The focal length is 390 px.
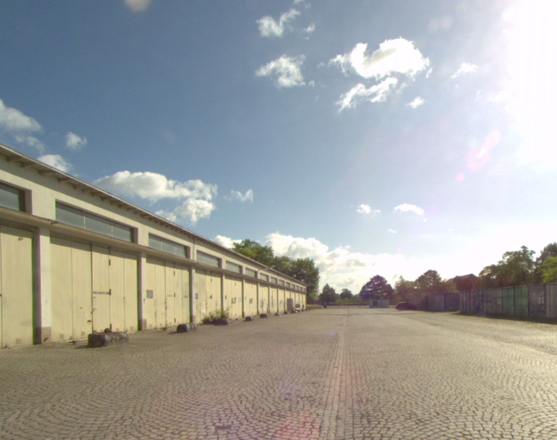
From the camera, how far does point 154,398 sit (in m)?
6.40

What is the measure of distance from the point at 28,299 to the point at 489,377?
44.0 feet

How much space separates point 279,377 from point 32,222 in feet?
31.2

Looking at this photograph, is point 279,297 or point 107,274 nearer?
point 107,274

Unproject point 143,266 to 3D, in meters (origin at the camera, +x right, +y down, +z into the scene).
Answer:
(-6.14, 2.36, 19.67)

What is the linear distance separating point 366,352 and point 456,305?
44.3 meters

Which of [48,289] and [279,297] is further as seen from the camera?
[279,297]

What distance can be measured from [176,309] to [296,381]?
16.7 m

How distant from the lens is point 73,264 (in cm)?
1544

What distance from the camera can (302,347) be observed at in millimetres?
13025

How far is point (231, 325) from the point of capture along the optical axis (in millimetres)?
24130

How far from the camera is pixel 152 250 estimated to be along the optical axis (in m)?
21.0

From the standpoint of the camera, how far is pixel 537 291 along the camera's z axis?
81.4 ft

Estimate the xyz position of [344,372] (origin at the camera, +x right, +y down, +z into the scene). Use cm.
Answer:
(157, 361, 863)

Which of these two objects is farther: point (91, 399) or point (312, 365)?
point (312, 365)

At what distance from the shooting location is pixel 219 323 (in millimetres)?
24363

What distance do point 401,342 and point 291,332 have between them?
6.96m

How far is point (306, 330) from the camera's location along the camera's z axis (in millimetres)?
20936

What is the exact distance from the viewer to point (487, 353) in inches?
396

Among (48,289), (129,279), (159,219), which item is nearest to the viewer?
(48,289)

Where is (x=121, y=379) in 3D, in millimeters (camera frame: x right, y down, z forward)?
(-3122, 3258, 8070)

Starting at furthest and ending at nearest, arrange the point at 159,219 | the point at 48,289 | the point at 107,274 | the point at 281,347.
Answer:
the point at 159,219 → the point at 107,274 → the point at 48,289 → the point at 281,347

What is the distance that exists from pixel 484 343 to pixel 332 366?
275 inches
